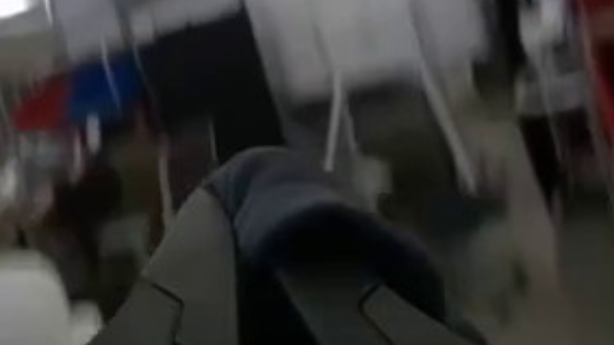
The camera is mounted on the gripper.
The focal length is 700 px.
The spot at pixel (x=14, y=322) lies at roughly 239 centimetres from the camera.
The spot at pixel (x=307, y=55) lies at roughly 474 centimetres from the camera.
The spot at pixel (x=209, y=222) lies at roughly 9 centimetres from the camera.
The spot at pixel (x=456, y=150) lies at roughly 404 centimetres from the camera.
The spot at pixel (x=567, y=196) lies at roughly 380 centimetres from the camera.
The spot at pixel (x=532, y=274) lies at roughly 348 centimetres from the camera.
